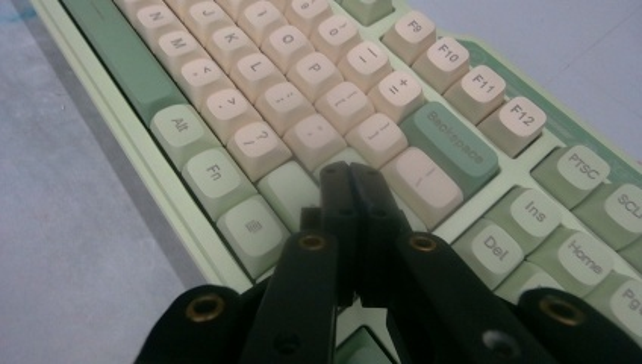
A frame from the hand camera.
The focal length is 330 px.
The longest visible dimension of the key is 2.6 centimeters.
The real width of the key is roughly 1.7 centimeters.
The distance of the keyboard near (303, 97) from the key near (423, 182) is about 5.4 centimeters.
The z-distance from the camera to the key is 11.3 centimeters.
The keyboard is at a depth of 12.6 centimeters.
